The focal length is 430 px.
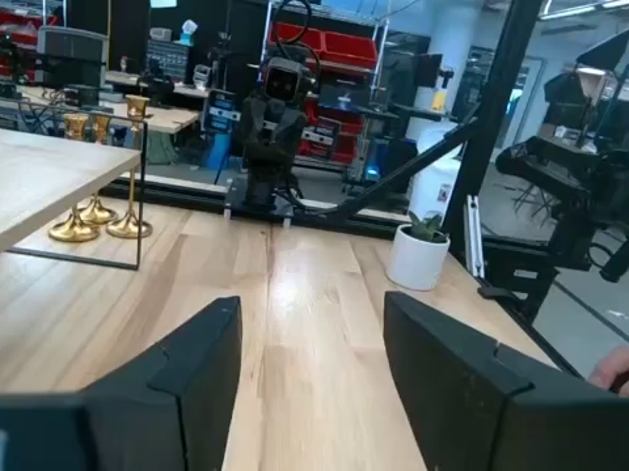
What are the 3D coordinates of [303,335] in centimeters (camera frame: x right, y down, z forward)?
(-1.3, 10.7, 45.4)

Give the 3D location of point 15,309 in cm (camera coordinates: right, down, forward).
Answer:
(-29.3, 7.3, 38.7)

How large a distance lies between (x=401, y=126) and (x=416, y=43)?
84.1 centimetres

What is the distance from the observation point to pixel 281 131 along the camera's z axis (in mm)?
565

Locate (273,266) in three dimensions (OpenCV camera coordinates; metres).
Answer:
(-0.060, 0.044, 0.600)

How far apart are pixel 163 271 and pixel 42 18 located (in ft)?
13.242

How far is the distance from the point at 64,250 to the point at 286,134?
1.068 feet

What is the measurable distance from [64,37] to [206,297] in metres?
2.980

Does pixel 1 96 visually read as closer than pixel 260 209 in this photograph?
No

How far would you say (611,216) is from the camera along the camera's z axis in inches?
31.08

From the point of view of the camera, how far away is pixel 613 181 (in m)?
0.784

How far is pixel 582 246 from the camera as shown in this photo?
33.45 inches

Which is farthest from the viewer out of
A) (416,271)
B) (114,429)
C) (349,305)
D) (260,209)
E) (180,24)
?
(180,24)

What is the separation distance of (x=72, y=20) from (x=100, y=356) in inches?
166.85

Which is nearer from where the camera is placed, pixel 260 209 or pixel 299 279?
pixel 299 279

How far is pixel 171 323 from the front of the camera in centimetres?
42.2

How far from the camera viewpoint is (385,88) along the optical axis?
15.104 feet

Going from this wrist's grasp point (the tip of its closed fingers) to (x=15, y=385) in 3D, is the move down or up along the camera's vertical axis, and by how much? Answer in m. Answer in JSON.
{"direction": "down", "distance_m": 0.096}

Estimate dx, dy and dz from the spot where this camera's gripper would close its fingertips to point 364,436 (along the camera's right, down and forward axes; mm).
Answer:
(39, 140, 230)

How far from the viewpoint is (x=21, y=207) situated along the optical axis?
0.846 feet

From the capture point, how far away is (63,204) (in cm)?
28.6

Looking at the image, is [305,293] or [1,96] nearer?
[305,293]

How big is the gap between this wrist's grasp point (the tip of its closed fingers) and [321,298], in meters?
0.433

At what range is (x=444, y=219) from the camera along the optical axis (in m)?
0.814

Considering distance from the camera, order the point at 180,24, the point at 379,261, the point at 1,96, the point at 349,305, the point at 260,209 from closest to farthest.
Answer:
the point at 349,305
the point at 379,261
the point at 260,209
the point at 1,96
the point at 180,24

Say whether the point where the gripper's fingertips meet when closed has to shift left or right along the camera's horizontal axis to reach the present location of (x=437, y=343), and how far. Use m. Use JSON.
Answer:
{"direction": "right", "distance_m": 0.022}

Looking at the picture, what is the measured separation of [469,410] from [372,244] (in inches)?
27.57
